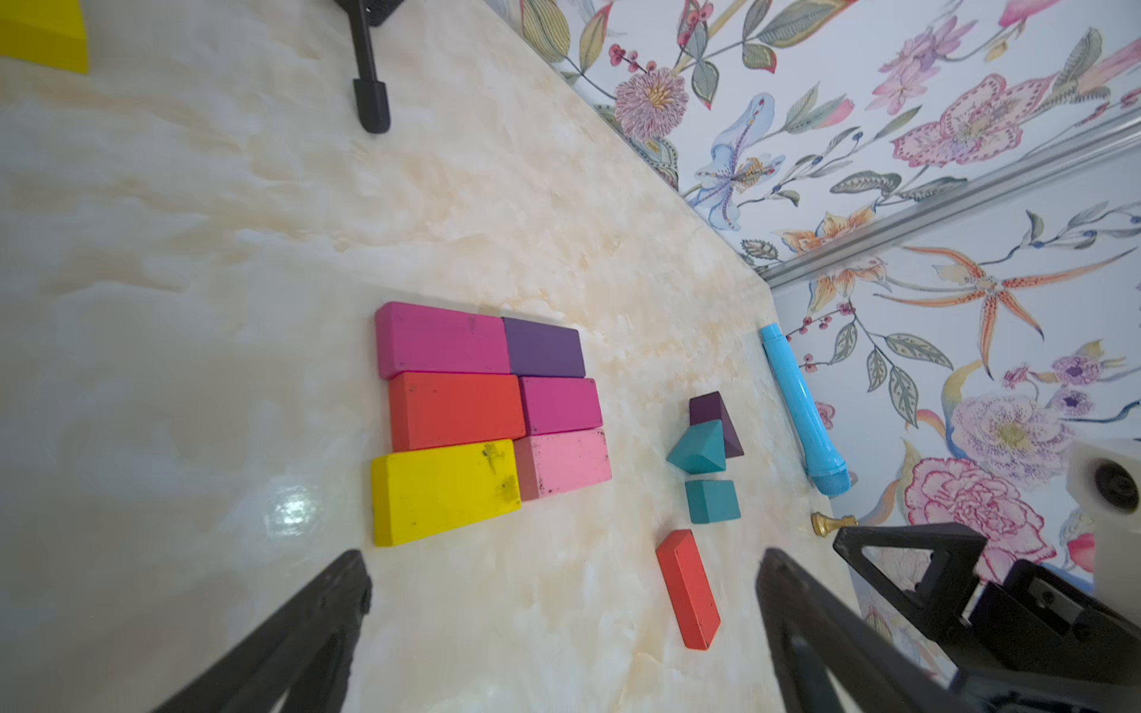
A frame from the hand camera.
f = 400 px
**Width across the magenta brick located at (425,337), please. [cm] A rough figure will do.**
3 cm

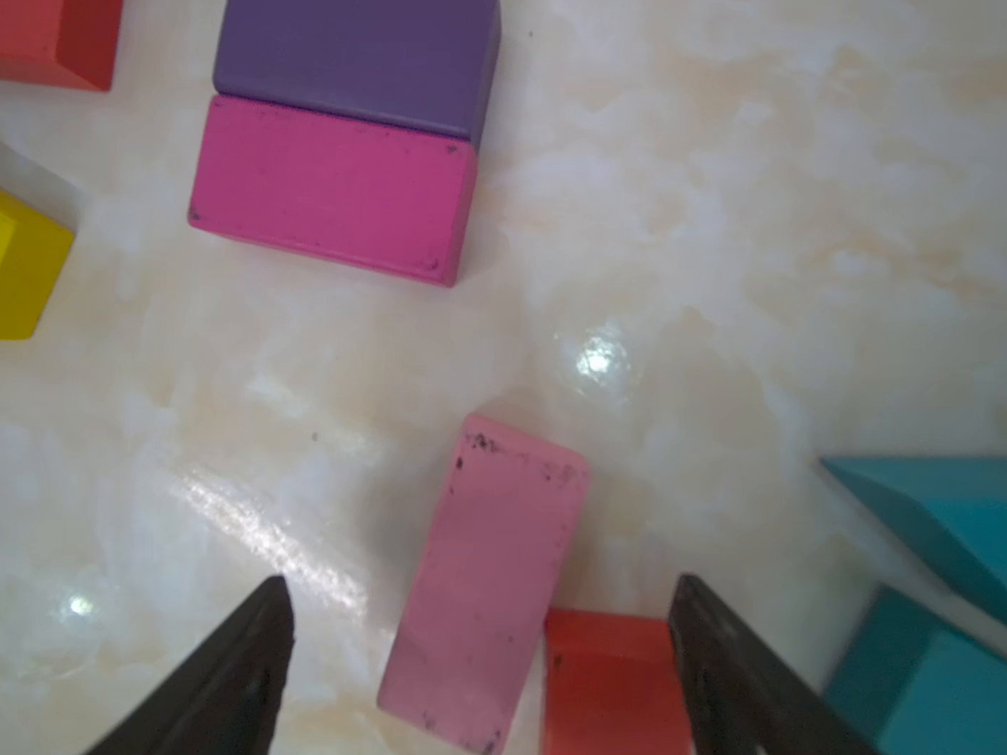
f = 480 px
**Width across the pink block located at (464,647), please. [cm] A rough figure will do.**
3 cm

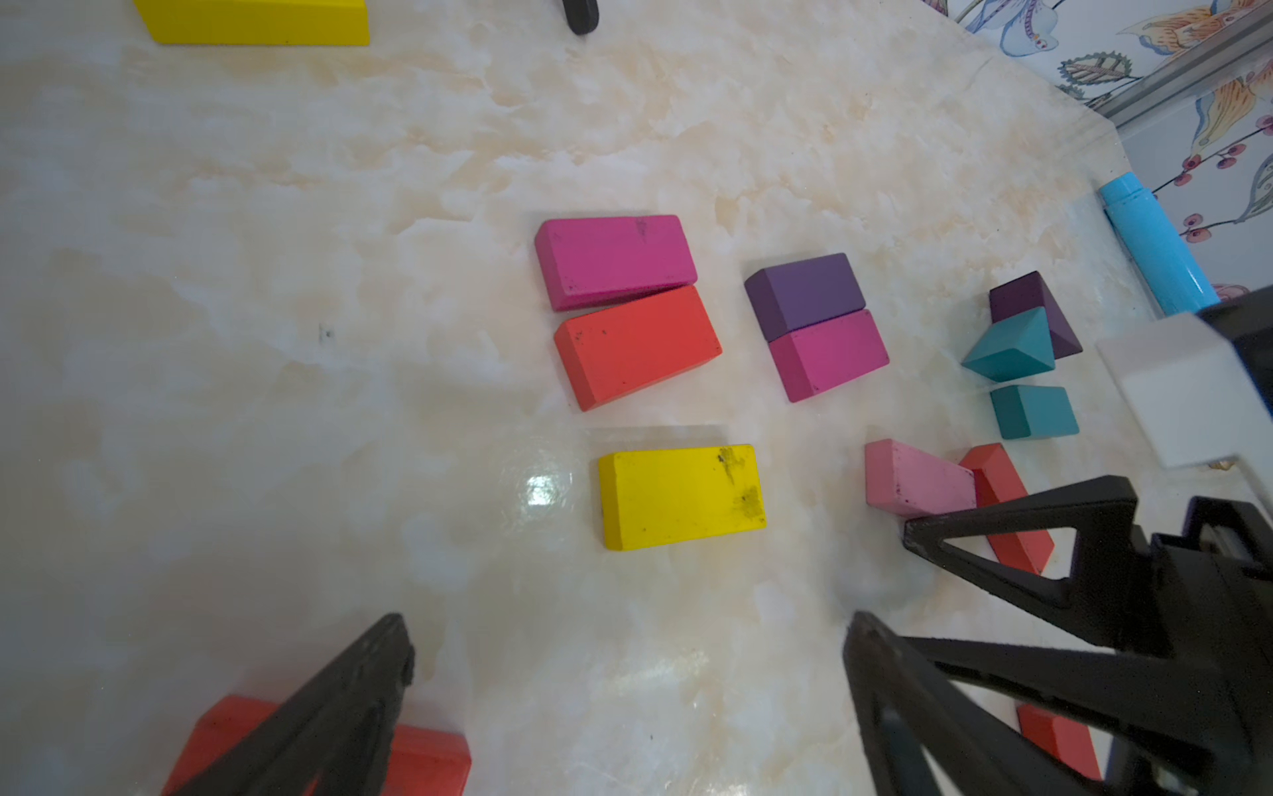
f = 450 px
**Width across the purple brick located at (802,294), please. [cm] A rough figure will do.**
3 cm

